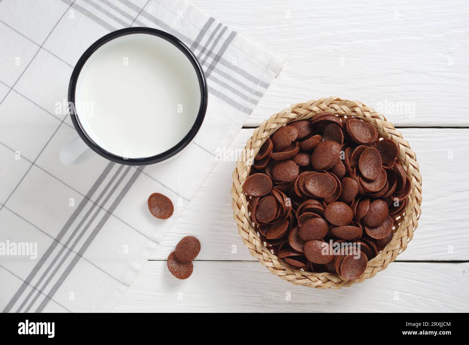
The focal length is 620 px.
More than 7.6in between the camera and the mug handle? yes
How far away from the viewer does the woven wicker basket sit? 16.9in
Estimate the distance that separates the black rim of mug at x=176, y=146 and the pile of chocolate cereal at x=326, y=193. 4.2in
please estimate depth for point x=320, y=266 16.8in
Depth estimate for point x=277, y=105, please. 18.0in
